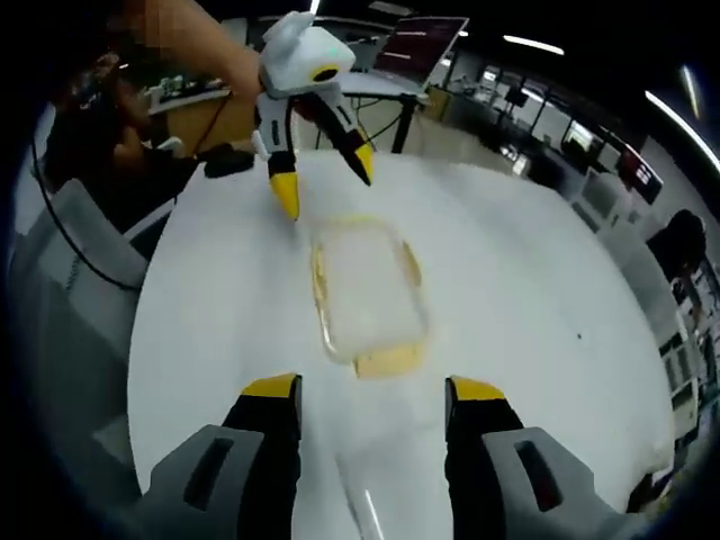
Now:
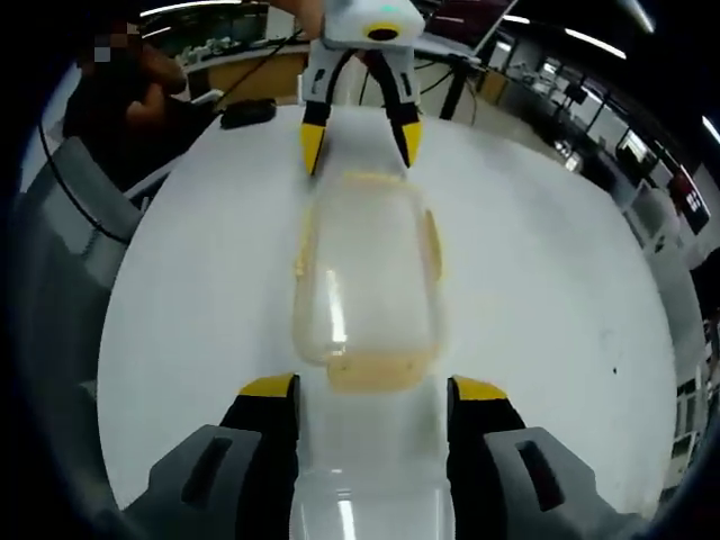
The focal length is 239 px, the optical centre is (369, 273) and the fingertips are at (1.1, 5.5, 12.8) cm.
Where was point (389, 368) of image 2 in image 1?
[399, 355]
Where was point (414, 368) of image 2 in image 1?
[417, 354]
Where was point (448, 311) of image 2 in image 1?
[431, 311]
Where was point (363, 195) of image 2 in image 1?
[351, 236]
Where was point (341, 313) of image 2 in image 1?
[355, 324]
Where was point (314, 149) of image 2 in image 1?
[292, 195]
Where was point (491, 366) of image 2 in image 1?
[481, 360]
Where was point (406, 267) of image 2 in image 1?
[394, 285]
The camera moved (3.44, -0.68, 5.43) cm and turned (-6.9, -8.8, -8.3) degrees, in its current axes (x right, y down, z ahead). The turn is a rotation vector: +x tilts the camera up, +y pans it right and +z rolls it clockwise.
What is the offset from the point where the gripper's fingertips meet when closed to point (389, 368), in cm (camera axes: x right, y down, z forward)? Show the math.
In image 1: (399, 355)
Lens distortion: small
Corrected for the turn = (399, 355) rotated by (6.9, 8.8, 8.3) degrees = (425, 332)
Shift in x = 425 - 389 = 36 px
Pixels from centre = 425 - 369 = 56 px
Depth = (focal length * move right - pixels from centre * move ahead) / shift = (239 * 3.44 - 56 * 5.43) / 36 = (822.16 - 304.08) / 36 = 518.08 / 36 = 14.4 cm
Right of the camera ≈ 1.2 cm
Down from the camera ≈ 6.1 cm
Offset = (right, down, depth) - fingertips = (1.2, 6.1, 14.4) - (1.1, 5.5, 12.8) = (0.1, 0.6, 1.6) cm
Is that point where the fingertips would close? no
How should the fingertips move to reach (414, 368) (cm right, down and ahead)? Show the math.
In image 1: (417, 354)
Lens distortion: small
Corrected for the turn = (417, 354) rotated by (6.9, 8.8, 8.3) degrees = (444, 334)
Shift in y = 334 - 368 = -34 px
Pixels from centre = 334 - 273 = 61 px
Depth = (focal length * move down - pixels from centre * move ahead) / shift = (239 * (-0.68) - 61 * 5.43) / (-34) = (-162.52 - 331.23) / (-34) = -493.75 / (-34) = 14.5 cm
Right of the camera ≈ 2.9 cm
Down from the camera ≈ 6.2 cm
Offset = (right, down, depth) - fingertips = (2.9, 6.2, 14.5) - (1.1, 5.5, 12.8) = (1.8, 0.7, 1.7) cm
Is that point where the fingertips would close? no
